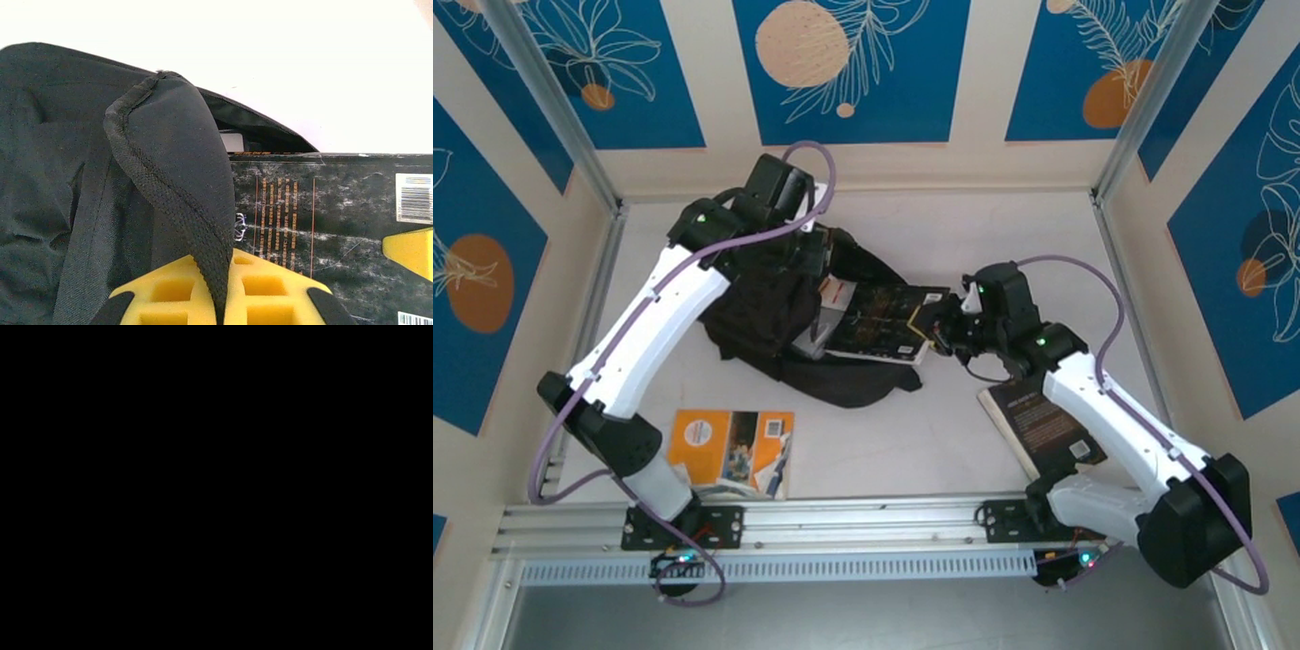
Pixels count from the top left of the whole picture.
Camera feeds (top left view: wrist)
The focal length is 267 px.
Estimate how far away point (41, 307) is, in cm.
28.4
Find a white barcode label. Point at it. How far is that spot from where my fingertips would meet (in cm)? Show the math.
Where the fingertips would meet: at (221, 261), depth: about 9.4 cm
White barcode label: at (414, 198), depth: about 20.4 cm
Ahead = object depth - fingertip depth = 20.4 - 9.4 = 11.0 cm
Right of the fingertips: about 15.2 cm
Down from the fingertips: about -0.7 cm
Straight-line distance = sqrt(ahead^2 + right^2 + down^2) = sqrt(11.0^2 + 15.2^2 + (-0.7)^2) = 18.8 cm
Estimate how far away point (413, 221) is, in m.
0.202
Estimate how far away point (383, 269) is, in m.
0.205
